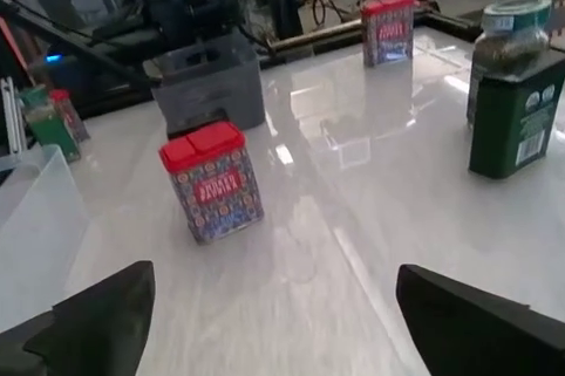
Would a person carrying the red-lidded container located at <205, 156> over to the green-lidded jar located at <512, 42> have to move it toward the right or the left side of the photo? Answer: right
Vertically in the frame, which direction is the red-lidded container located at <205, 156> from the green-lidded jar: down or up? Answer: down
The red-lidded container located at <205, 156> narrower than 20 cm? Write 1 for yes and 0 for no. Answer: 1
